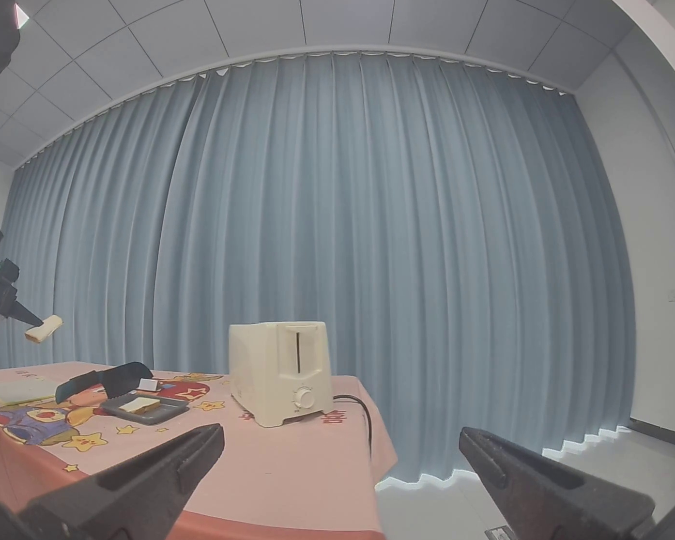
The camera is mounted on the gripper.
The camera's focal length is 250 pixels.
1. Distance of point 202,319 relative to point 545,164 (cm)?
234
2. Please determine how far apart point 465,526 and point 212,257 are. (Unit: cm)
186
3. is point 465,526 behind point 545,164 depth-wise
No.
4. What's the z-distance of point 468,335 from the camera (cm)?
119
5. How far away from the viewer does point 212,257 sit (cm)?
136
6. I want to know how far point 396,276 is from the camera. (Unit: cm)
126
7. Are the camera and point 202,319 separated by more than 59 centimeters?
Yes.
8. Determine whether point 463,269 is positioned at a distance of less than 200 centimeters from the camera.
Yes.
